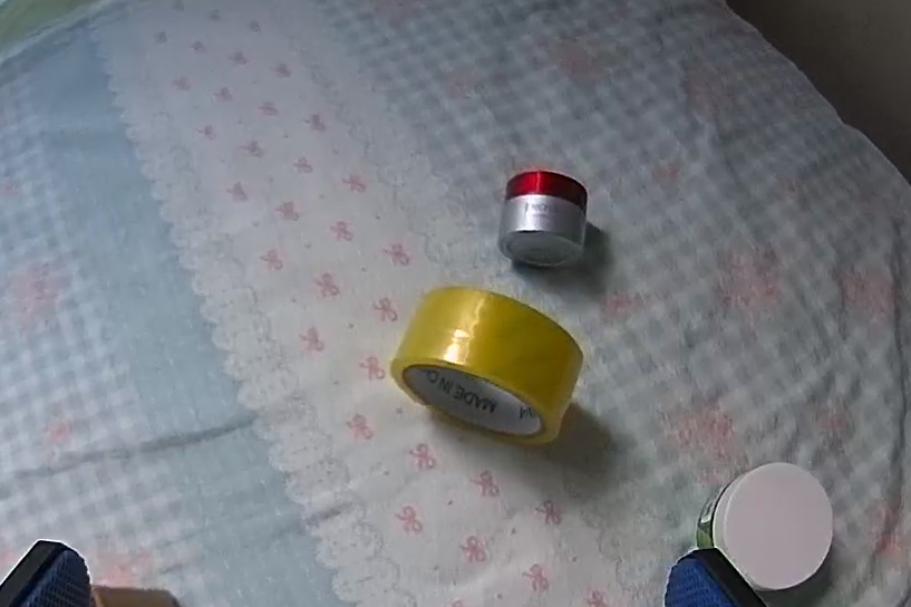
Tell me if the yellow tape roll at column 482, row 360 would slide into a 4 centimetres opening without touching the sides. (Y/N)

N.

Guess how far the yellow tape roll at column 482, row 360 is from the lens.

314 millimetres.

